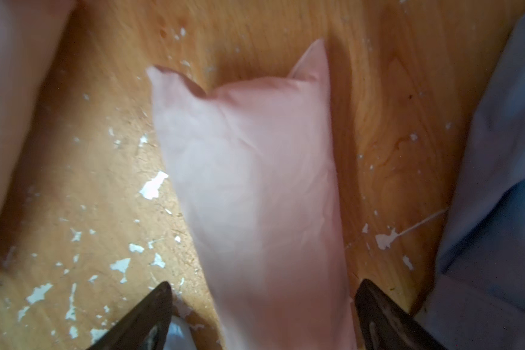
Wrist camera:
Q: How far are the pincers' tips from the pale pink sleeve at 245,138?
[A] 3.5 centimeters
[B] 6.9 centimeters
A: B
